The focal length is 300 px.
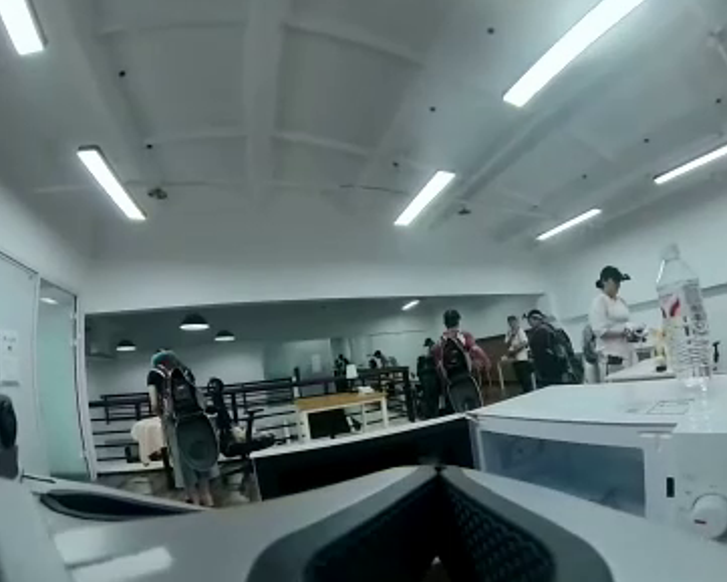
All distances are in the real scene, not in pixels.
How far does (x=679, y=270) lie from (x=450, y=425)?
0.470m

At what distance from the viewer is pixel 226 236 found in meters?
4.580

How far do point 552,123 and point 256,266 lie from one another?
430.6cm

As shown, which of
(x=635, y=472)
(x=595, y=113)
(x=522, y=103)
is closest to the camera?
(x=635, y=472)

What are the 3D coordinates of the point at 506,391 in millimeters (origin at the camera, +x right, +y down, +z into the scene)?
(2512, 1812, 4846)

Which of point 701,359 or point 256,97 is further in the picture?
point 256,97

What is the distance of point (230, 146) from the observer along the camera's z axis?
361.1 centimetres

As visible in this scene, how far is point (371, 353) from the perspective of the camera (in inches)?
211.79

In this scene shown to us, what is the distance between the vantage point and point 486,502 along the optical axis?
0.227 feet

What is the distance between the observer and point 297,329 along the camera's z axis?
17.720ft

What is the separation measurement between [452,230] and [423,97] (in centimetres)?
272.3

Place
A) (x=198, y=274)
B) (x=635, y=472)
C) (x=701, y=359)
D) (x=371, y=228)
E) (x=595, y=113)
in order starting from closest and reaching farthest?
1. (x=701, y=359)
2. (x=635, y=472)
3. (x=595, y=113)
4. (x=198, y=274)
5. (x=371, y=228)

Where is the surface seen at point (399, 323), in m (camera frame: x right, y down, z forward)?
(0.654, 0.589, 5.594)

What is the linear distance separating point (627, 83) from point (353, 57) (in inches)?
107.67

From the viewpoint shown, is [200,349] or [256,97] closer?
[256,97]

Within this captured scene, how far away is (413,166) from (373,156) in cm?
58.5

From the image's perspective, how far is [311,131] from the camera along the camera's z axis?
3566 mm

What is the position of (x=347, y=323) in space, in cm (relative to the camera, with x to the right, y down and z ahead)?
(-29.6, 56.8, 551.2)

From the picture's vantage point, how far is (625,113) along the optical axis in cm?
243.5

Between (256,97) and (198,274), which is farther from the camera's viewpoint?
(198,274)

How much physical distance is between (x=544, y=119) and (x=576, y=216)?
86.07 inches

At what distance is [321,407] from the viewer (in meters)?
3.465

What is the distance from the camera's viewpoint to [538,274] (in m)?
5.423
